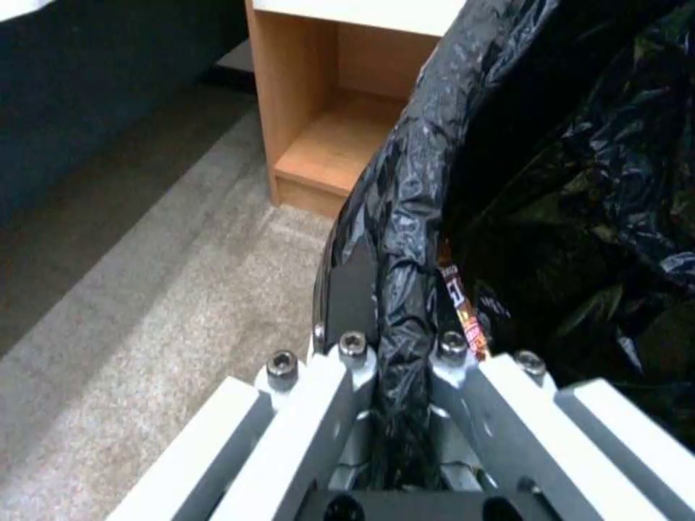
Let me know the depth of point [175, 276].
approx. 23.4 in
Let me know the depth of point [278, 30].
approx. 22.7 in
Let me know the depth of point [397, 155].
approx. 4.4 in
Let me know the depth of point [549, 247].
approx. 8.2 in
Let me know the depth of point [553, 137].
approx. 7.3 in
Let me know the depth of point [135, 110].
approx. 20.2 in
